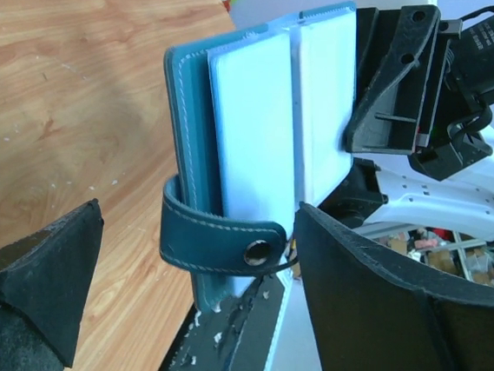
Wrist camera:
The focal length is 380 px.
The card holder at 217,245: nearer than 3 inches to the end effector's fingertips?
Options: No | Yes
Yes
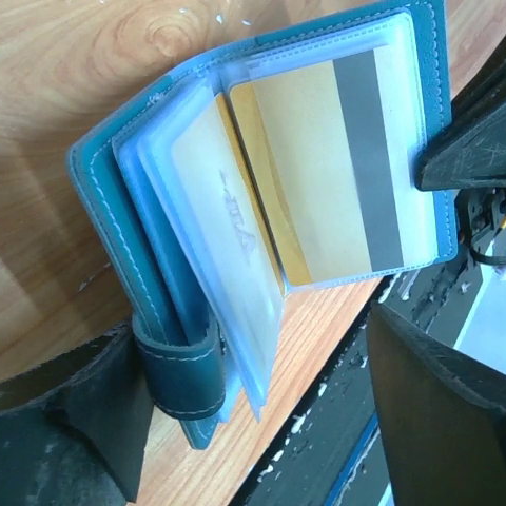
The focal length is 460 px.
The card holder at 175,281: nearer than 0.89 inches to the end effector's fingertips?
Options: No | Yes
No
